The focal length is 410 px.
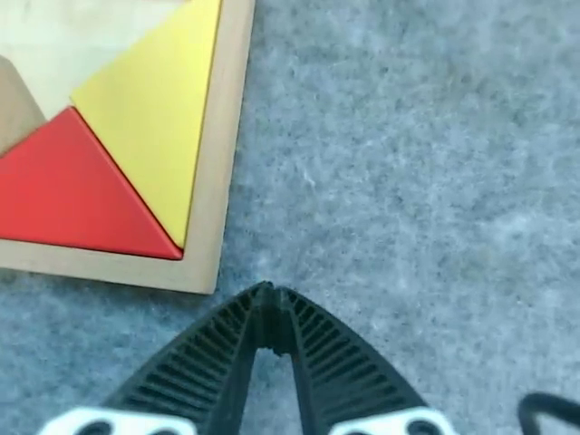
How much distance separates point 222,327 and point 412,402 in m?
0.05

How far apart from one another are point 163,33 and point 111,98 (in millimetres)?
29

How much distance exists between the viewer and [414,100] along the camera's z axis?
5.57 inches

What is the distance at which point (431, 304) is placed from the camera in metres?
0.13

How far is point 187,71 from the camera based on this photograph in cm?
14.0

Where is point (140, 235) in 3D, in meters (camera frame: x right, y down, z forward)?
(-0.052, 0.006, 0.133)

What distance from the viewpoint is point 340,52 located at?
146 mm

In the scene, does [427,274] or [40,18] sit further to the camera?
[40,18]

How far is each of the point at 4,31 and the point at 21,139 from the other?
5.1cm

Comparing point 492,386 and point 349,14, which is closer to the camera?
point 492,386

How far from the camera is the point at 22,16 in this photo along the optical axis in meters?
0.16

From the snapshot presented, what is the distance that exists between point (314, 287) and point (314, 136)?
0.05m

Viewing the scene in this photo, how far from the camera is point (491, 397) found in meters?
0.13

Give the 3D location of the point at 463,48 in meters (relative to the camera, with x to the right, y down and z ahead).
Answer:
(0.057, -0.059, 0.143)

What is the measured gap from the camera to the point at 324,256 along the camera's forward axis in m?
0.14

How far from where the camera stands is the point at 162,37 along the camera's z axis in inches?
5.59

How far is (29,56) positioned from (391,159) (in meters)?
0.14

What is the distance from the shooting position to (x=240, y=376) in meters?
0.10

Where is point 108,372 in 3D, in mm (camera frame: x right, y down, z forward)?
(-64, 51, 137)

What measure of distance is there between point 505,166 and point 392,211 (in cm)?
4.0
